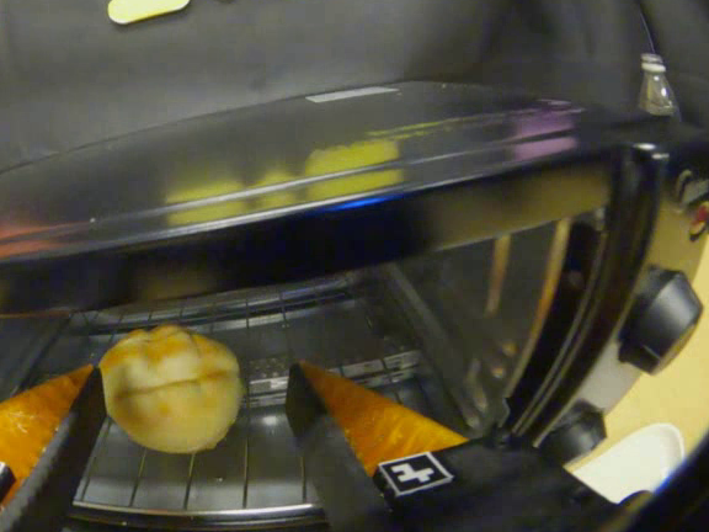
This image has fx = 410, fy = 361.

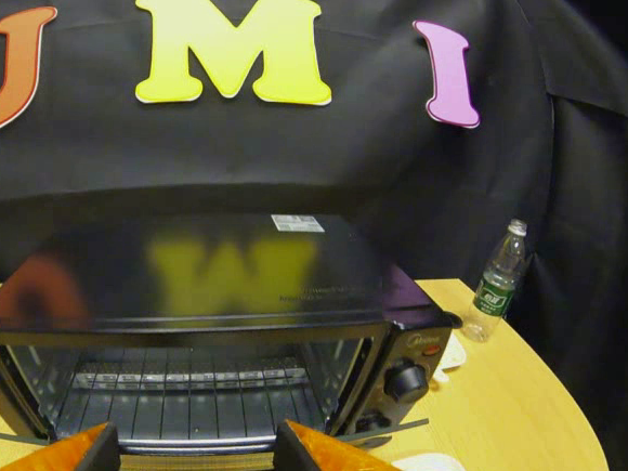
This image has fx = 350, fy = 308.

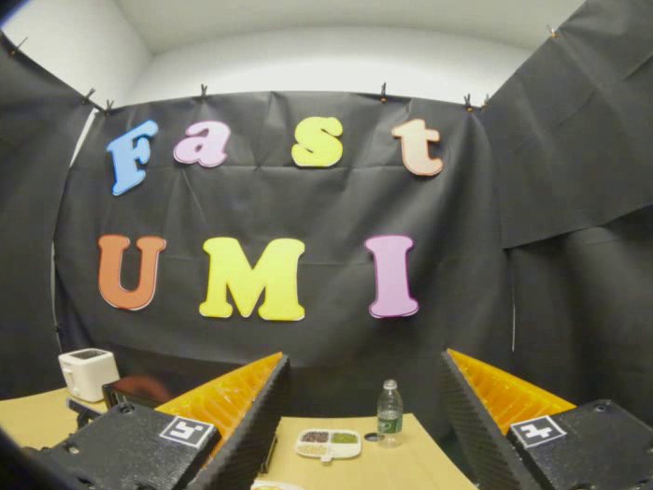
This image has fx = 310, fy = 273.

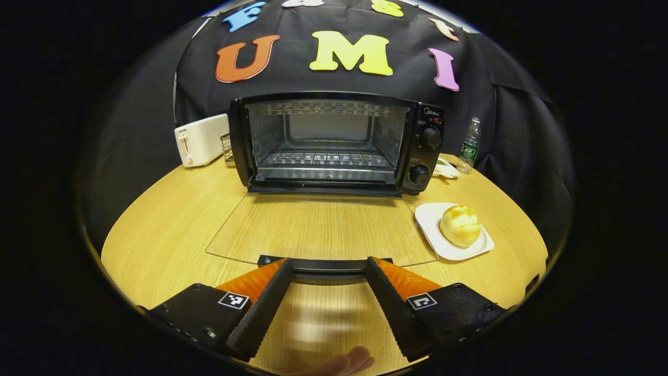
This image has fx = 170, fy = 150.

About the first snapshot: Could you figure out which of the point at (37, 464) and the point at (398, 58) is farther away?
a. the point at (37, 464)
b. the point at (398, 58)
b
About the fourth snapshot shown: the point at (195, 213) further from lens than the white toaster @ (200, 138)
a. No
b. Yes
a
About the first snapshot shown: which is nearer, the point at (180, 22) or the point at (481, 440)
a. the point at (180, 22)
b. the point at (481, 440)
b
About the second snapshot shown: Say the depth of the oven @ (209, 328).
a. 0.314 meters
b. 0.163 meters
b
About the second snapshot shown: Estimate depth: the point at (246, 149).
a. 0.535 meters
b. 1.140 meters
a
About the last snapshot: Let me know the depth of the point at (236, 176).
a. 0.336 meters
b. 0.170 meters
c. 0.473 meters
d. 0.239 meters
a
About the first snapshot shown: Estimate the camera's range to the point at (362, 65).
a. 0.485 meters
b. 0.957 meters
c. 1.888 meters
a
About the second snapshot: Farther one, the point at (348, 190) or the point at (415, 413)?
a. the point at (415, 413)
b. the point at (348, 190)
b
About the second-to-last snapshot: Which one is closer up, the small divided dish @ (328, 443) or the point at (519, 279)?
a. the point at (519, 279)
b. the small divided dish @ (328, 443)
b
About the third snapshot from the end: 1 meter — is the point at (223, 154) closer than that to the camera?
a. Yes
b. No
a
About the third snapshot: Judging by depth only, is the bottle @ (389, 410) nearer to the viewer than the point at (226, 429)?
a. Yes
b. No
b
